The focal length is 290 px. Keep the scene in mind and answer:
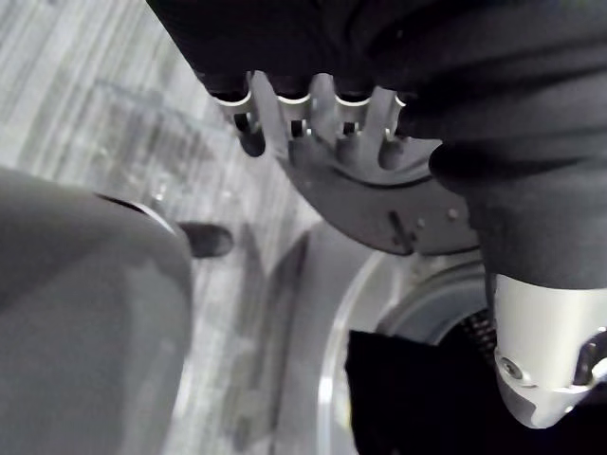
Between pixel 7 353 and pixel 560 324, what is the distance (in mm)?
208

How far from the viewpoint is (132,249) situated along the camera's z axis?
0.19 metres

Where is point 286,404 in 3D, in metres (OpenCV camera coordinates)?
(-0.048, 0.319, 0.539)

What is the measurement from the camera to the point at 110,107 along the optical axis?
0.54 meters

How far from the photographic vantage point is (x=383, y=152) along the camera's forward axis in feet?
0.63

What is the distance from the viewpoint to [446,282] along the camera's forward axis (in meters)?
0.28

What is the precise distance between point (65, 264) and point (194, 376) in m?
0.45

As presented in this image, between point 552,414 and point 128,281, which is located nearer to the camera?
point 552,414

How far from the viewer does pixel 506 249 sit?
6.6cm

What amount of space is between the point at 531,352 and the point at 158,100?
0.68m

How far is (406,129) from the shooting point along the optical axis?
7.7 centimetres

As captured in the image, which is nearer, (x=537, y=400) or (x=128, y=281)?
(x=537, y=400)

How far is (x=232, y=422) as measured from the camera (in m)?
0.54

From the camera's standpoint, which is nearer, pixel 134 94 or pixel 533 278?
pixel 533 278

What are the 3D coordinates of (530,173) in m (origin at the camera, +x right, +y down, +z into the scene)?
(0.040, -0.011, 0.053)

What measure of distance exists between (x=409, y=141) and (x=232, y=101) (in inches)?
5.70

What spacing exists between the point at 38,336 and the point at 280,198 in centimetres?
53.2

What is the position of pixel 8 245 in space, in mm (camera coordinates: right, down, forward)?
(-153, 6, 142)

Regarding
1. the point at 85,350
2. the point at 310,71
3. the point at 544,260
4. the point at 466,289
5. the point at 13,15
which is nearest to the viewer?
the point at 544,260

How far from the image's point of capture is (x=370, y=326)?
0.37m

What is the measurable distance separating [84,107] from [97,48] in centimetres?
12.4

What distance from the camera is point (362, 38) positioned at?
0.216 ft

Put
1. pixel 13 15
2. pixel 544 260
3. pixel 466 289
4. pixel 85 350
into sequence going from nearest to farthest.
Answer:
pixel 544 260 → pixel 85 350 → pixel 466 289 → pixel 13 15
